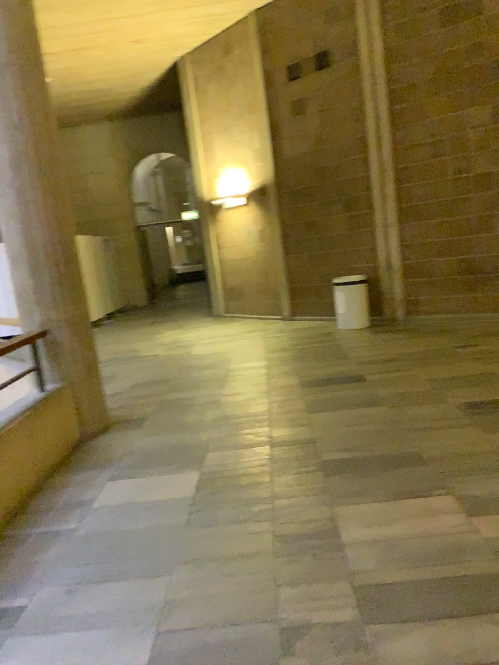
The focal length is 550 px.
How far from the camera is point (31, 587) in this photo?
2.48 meters

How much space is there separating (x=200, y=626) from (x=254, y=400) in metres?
2.81

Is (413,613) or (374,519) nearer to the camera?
(413,613)

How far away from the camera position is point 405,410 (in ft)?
13.4

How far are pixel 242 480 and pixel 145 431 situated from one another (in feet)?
4.51

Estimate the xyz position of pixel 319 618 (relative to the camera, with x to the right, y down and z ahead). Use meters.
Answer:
(0.26, 1.07, 2.03)

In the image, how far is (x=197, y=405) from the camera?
16.1 feet

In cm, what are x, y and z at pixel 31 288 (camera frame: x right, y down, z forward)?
(-163, -28, 417)

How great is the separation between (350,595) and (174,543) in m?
0.94

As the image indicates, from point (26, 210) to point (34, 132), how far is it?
0.58 meters

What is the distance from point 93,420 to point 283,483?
6.47ft

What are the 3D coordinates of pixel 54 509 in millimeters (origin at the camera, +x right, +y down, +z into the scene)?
(-1136, 1079, 3252)

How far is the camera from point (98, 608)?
7.43 ft

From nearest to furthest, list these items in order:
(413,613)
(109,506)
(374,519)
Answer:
(413,613) < (374,519) < (109,506)

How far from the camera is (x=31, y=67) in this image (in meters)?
4.14

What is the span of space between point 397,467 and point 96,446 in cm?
227

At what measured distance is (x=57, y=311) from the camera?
4289mm

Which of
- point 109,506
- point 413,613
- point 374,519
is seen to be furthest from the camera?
point 109,506

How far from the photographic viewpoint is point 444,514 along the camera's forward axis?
2.62m

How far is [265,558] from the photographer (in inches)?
96.7

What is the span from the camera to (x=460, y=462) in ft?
10.3
